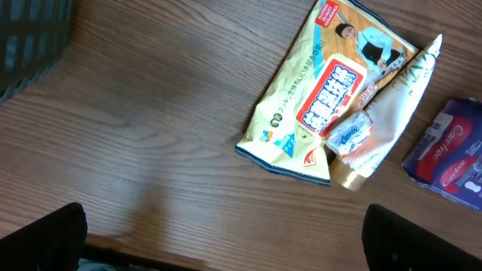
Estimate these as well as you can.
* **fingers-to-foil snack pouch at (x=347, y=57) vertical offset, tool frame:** 3 mm up.
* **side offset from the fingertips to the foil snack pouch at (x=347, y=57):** 154 mm to the right.
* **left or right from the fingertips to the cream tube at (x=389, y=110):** Right.
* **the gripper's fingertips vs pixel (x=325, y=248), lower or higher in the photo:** Higher.
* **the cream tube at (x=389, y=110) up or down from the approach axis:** Down.
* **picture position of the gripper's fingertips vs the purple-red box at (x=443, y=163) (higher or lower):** Lower.
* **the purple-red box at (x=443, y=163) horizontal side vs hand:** Right.
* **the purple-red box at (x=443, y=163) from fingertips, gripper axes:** 293 mm to the right, 128 mm down, 219 mm forward.
